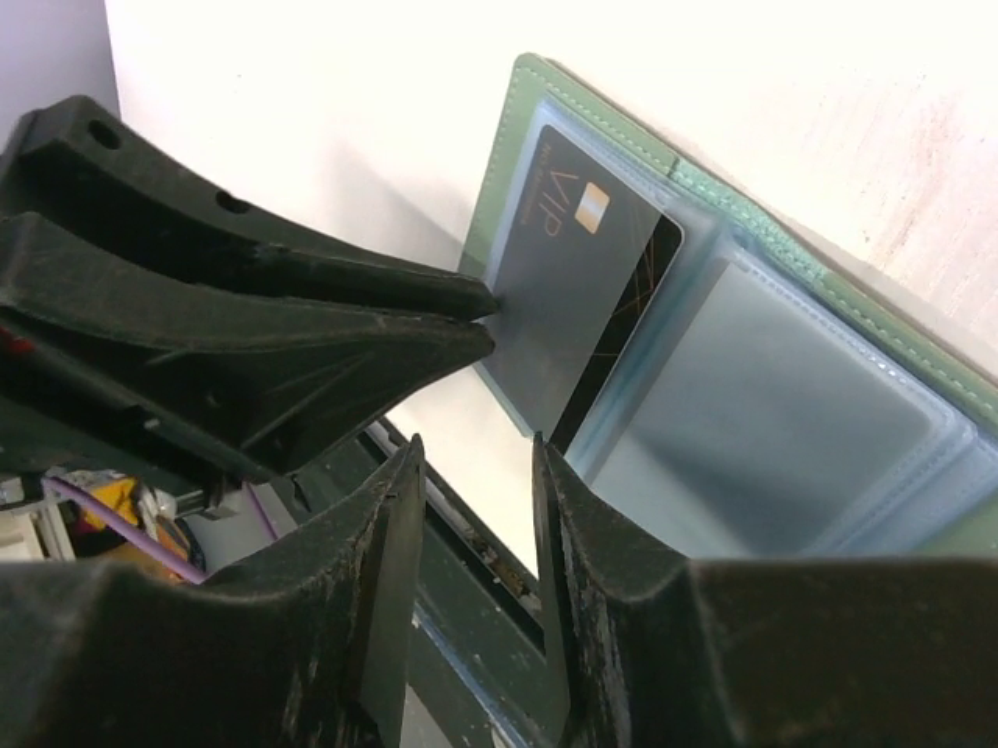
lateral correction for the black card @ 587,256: right
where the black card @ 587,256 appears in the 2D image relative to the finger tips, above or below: above
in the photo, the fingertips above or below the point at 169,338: below
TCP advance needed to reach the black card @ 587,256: 1.8 in
